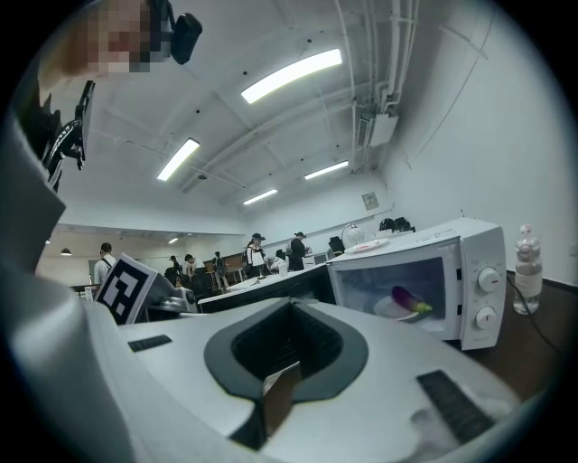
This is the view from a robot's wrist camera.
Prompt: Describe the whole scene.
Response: A wide fisheye view shows a pale gripper device in front of a white microwave on a table in a large white room. Several people stand or work in the background under long ceiling lights. A person with a blurred face leans in at the upper left.

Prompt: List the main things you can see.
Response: In view are a microwave, a purple toy-like vegetable in a white dish, a clear bottle, a black-and-white square marker, ceiling lights and several people.

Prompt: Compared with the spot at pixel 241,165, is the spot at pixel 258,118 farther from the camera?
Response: no

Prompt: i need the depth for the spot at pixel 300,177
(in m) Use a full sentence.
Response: From where the picture was taken, the spot at pixel 300,177 is about 4.32m away.

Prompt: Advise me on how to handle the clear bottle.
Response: Grip it gently around the body and keep it upright so that it doesn't tip or get squashed.

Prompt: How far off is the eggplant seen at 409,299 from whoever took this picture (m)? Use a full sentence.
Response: The camera is separated from the eggplant seen at 409,299 by 0.27m.

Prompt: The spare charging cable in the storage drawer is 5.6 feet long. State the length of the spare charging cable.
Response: 5.6 feet

